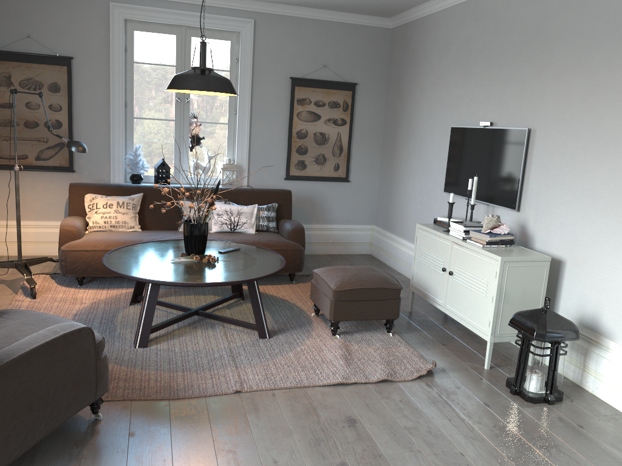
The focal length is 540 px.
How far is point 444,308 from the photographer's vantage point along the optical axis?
400cm

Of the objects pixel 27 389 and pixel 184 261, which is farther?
pixel 184 261

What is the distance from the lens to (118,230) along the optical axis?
194 inches

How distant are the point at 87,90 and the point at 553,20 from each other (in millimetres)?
4274

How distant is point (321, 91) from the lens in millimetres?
6035

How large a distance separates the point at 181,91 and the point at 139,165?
1.93 metres

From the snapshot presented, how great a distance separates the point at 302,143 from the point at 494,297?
129 inches

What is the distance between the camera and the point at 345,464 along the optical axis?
242 cm

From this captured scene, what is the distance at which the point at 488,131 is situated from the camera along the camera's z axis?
4319 mm

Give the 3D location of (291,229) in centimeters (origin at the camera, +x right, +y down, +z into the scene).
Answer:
(-19, 0, 513)

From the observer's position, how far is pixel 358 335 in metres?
3.93

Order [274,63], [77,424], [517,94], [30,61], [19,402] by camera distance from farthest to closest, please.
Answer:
[274,63]
[30,61]
[517,94]
[77,424]
[19,402]

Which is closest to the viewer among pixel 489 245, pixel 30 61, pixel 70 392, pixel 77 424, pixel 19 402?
pixel 19 402

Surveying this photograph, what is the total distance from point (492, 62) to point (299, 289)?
8.31 ft

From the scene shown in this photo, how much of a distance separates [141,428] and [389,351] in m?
1.73

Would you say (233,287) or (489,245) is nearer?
(489,245)

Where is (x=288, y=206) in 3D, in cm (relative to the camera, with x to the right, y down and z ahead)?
(-24, -24, 559)

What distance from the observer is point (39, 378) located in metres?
2.20

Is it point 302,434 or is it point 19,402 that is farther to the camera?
point 302,434

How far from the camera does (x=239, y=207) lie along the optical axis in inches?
204

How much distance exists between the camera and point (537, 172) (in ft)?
12.5

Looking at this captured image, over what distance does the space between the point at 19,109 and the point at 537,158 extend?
4.72m

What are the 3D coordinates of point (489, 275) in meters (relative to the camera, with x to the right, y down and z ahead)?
(1.15, 0.30, 3.49)
